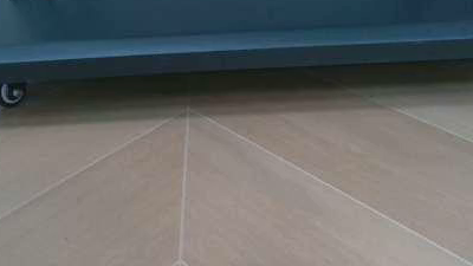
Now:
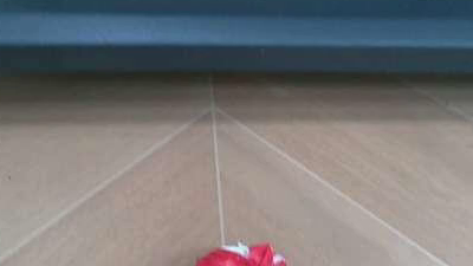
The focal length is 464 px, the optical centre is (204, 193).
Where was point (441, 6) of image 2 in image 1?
[339, 20]
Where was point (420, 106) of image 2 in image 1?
[349, 100]
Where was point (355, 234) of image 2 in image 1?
[283, 180]
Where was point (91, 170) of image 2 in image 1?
[97, 148]
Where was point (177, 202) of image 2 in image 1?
[155, 165]
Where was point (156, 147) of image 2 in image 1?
[145, 133]
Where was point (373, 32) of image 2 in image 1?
[285, 38]
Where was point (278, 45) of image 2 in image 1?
[217, 51]
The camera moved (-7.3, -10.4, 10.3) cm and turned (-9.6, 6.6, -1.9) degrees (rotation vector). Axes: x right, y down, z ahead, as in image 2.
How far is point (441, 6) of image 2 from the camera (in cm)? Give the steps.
Same point in image 1: (339, 20)
Lens distortion: small
Corrected for the turn = (339, 20) rotated by (9.6, -6.6, 1.9) degrees = (298, -65)
Parallax in x = 298 − 441 = -143 px
Pixels from centre = 298 − 204 = 94 px
Depth = (focal length × move right − pixels from centre × move ahead) / parallax = (464 × (-7.3) − 94 × 10.3) / (-143) = (-3387.2 − 968.2) / (-143) = -4355.4 / (-143) = 30.5 cm
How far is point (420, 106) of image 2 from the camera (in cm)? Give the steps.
Same point in image 1: (349, 100)
Lens distortion: small
Corrected for the turn = (349, 100) rotated by (9.6, -6.6, 1.9) degrees = (302, 24)
Parallax in x = 302 − 420 = -118 px
Pixels from centre = 302 − 204 = 98 px
Depth = (focal length × move right − pixels from centre × move ahead) / parallax = (464 × (-7.3) − 98 × 10.3) / (-118) = (-3387.2 − 1009.4) / (-118) = -4396.6 / (-118) = 37.3 cm
